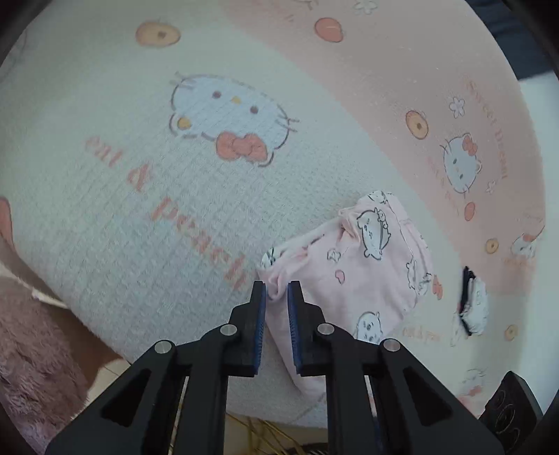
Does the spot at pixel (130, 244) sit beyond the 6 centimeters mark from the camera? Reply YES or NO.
YES.
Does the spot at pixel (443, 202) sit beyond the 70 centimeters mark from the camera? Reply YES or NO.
NO.
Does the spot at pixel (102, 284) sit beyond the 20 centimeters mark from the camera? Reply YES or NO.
NO.
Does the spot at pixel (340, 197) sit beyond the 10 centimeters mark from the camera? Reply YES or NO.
YES.
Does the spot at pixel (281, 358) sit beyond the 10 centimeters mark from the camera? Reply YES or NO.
YES.
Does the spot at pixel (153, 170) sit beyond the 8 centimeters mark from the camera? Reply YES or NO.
YES.
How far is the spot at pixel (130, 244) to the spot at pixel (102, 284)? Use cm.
The distance is about 3.5 centimeters.
